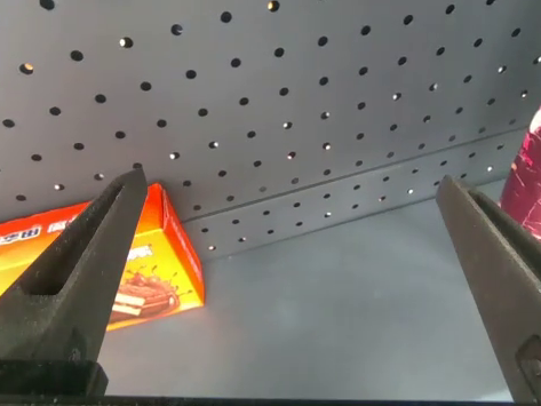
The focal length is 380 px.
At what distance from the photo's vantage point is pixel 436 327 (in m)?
0.269

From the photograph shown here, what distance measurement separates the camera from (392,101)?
25.3 cm

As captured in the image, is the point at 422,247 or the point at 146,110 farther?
the point at 422,247

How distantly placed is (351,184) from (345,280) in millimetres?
76

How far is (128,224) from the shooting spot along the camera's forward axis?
0.360 ft

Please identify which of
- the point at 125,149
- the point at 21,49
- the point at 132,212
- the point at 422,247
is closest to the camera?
the point at 132,212

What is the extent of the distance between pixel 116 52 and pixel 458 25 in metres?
0.195

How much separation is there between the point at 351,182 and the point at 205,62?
15.1 centimetres

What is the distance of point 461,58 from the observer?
0.798ft

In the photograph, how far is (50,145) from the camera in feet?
0.685

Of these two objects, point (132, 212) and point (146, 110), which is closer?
point (132, 212)

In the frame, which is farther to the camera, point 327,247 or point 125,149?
point 327,247

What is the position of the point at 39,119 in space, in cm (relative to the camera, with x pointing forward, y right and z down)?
(19.7, -12.3, -4.4)

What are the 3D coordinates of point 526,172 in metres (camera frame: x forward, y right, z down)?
(0.216, 0.146, -0.018)

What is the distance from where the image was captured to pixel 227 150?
0.245 m

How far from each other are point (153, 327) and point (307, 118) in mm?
192

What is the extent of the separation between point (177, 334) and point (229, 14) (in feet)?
0.721

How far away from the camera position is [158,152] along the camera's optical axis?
0.760ft

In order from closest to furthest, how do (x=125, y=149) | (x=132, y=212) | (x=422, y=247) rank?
(x=132, y=212) → (x=125, y=149) → (x=422, y=247)

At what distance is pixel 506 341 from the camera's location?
9.0 centimetres

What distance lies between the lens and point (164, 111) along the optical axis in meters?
0.213

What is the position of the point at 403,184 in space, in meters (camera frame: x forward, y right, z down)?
(0.315, 0.111, -0.015)

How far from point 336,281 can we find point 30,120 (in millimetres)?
233
